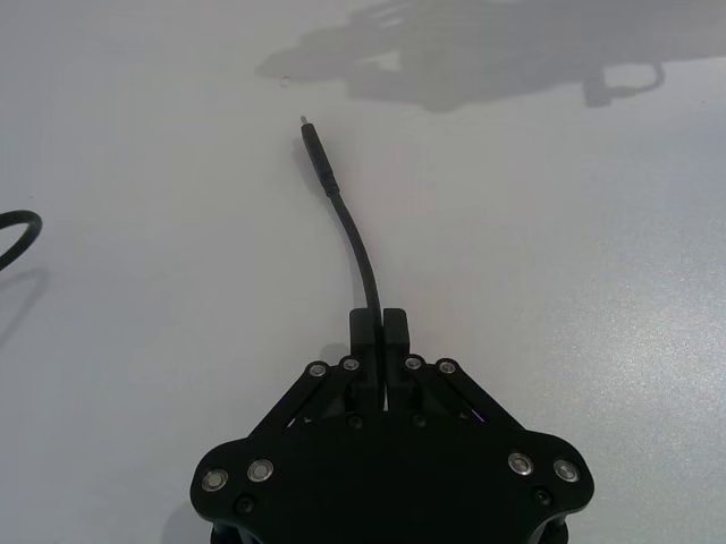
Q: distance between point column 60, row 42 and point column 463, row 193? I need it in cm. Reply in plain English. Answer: Straight-line distance, point column 60, row 42 to point column 463, row 193: 27.2 centimeters.
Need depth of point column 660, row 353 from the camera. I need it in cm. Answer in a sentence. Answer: From the lens, point column 660, row 353 is about 16.6 centimeters away.
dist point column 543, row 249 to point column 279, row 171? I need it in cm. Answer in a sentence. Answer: The distance of point column 543, row 249 from point column 279, row 171 is about 13.1 centimeters.
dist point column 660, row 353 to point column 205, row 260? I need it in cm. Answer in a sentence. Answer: The real-world distance between point column 660, row 353 and point column 205, row 260 is approximately 19.3 centimeters.
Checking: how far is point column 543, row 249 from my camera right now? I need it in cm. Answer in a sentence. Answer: From the viewpoint of this photo, point column 543, row 249 is 18.9 centimeters away.
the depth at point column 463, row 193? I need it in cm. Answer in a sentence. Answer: The distance from the camera to point column 463, row 193 is 20.7 centimeters.
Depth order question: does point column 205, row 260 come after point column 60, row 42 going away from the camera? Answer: No.
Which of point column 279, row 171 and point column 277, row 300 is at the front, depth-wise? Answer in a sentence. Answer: Of the two, point column 279, row 171 and point column 277, row 300, the one nearest the camera is point column 277, row 300.
